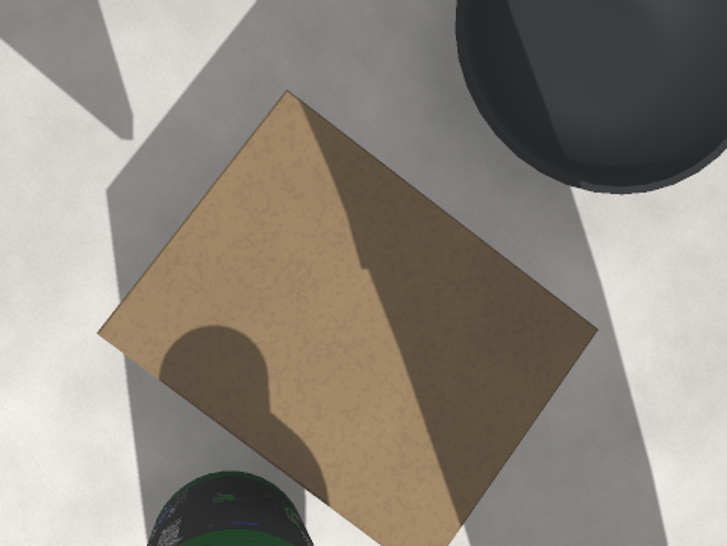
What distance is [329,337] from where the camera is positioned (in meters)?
0.284

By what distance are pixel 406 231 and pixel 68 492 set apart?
17.0 cm

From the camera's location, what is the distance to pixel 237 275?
28.0 cm

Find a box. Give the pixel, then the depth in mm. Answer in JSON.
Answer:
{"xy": [350, 331], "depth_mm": 285}

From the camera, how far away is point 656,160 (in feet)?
1.229

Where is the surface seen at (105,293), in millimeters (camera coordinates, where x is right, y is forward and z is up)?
(-102, 352, -8)

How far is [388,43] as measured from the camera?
1.240 feet

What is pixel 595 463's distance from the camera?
379 mm

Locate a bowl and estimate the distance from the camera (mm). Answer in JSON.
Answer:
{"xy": [614, 84], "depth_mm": 388}

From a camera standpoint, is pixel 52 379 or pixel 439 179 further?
pixel 439 179

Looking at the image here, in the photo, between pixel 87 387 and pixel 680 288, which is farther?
pixel 680 288

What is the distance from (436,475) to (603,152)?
16.5cm

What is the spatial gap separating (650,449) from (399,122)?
0.562ft

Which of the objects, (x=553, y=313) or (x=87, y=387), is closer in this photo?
(x=553, y=313)

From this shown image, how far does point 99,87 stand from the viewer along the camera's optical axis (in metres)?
0.358

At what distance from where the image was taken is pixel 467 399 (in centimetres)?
28.9

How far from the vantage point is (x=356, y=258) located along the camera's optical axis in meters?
0.287

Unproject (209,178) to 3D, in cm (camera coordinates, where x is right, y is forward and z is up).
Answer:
(-6.2, 36.2, 3.8)

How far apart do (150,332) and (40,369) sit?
3.76 inches
